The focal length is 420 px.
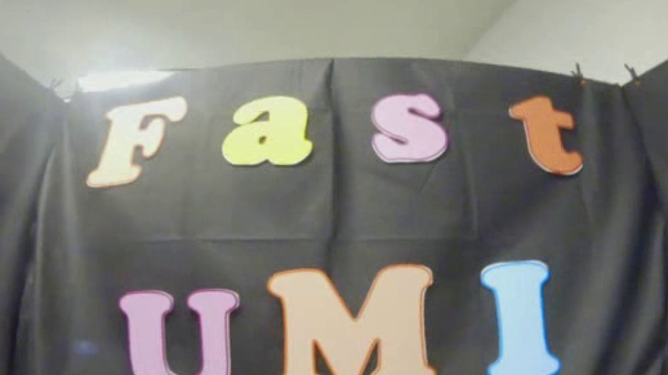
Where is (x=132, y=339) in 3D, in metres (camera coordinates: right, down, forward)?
(-0.513, 0.408, 0.910)

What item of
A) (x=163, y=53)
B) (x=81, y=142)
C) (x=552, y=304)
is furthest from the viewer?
(x=163, y=53)

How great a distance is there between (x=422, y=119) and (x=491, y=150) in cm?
20.6

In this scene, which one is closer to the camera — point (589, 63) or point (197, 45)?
point (589, 63)

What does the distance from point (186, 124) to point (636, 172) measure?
1.268 meters

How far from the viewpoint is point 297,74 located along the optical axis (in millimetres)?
1279

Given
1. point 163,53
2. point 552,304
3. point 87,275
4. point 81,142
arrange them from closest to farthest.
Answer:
point 552,304 → point 87,275 → point 81,142 → point 163,53

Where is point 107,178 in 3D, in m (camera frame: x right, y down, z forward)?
(-0.672, -0.072, 1.160)

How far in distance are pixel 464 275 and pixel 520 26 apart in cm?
150.6

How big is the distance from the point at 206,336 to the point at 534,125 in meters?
1.069

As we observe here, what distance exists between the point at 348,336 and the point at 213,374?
33.7cm

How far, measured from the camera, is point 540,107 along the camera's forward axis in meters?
1.116

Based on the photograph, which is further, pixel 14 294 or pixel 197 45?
pixel 197 45

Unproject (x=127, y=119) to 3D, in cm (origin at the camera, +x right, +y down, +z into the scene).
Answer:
(-66.2, -30.0, 127.6)

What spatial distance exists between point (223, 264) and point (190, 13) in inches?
59.40

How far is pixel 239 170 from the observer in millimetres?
1118

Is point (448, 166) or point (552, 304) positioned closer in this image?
point (552, 304)

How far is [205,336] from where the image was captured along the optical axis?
903mm

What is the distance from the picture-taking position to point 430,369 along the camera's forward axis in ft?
2.699

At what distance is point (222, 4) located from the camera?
1792 millimetres

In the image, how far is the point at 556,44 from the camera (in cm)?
144.3

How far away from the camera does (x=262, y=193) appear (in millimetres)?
1073

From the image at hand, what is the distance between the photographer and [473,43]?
7.024 feet
